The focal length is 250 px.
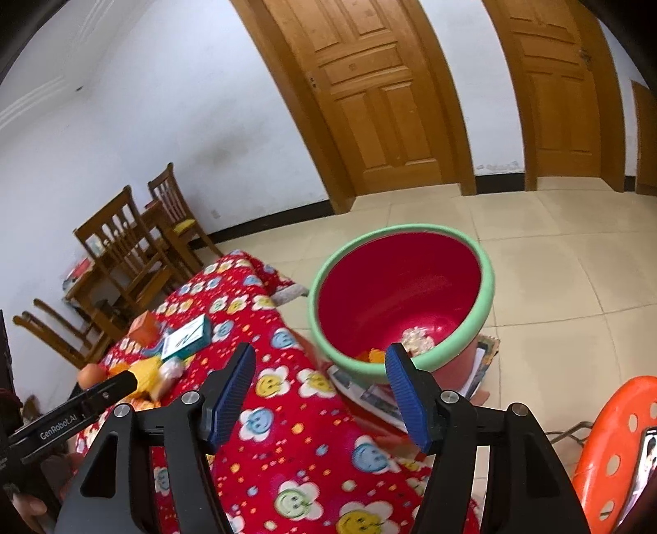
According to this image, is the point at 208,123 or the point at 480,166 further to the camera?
the point at 208,123

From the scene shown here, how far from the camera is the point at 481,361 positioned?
403 millimetres

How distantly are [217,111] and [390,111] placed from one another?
3.894 feet

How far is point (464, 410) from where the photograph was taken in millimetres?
64

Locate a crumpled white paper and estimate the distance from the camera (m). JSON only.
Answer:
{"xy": [417, 339], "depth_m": 0.459}

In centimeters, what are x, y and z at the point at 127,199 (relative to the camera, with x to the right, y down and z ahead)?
(-102.6, -42.6, 98.6)

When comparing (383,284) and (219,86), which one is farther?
(219,86)

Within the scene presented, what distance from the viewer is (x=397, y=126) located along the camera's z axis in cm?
137.3

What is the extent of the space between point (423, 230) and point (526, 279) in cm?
77.0

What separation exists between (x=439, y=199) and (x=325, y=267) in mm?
1351

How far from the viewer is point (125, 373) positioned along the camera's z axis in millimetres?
145

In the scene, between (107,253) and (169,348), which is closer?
(169,348)

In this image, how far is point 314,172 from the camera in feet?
5.226

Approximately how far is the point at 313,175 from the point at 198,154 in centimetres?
99.8

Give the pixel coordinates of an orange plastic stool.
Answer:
(616,452)

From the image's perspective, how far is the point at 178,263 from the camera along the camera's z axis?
153.6 centimetres

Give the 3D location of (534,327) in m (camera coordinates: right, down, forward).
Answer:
(0.710, 0.156, 0.624)

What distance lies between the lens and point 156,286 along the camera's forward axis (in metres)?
1.210

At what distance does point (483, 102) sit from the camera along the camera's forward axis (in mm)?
894

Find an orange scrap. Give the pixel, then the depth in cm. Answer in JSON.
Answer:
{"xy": [372, 355], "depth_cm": 46.4}
